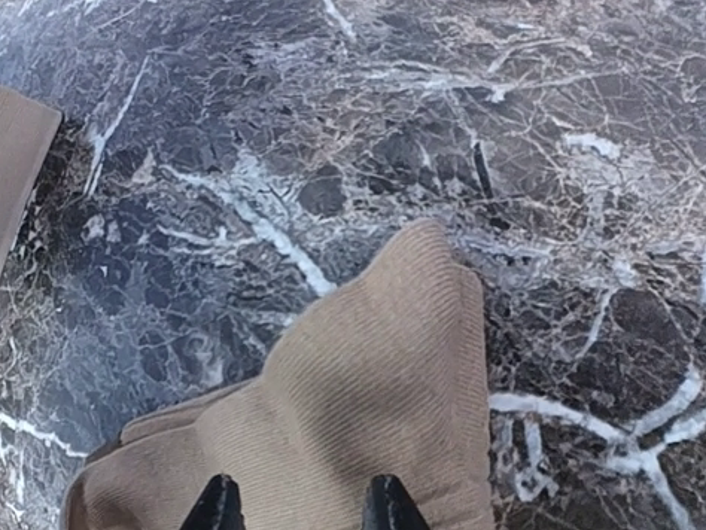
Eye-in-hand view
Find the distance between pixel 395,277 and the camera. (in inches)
4.4 inches

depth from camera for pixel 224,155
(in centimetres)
17.6 centimetres

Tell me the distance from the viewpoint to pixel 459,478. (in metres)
0.105 metres

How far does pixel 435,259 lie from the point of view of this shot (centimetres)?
11.0 centimetres

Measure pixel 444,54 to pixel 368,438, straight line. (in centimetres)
11.4 centimetres

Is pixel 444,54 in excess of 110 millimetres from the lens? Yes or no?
yes

